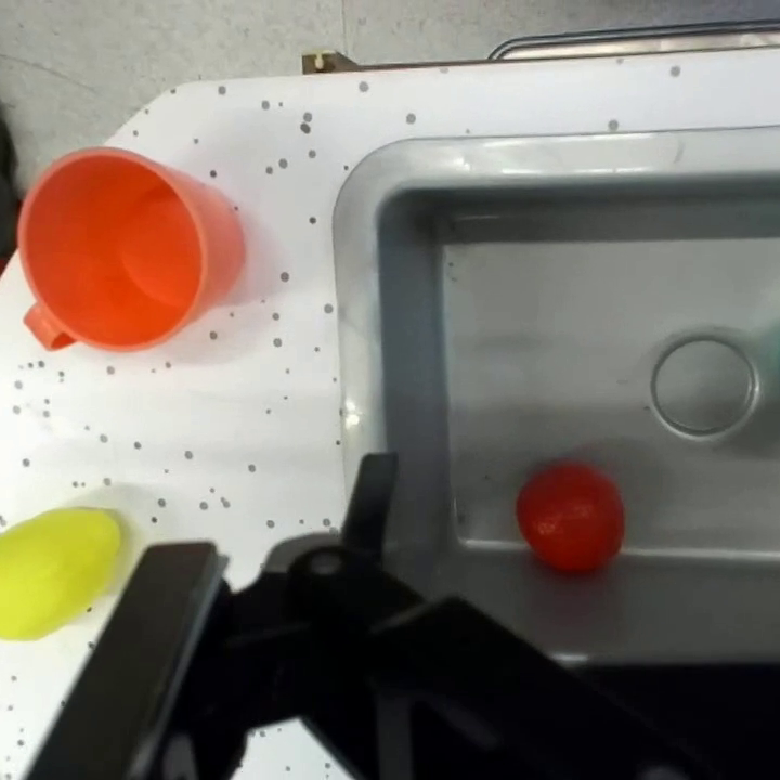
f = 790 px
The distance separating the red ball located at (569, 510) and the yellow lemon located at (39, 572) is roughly 7.2 inches.
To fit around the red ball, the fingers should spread 1.5 inches.
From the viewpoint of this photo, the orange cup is 10.1 inches away.
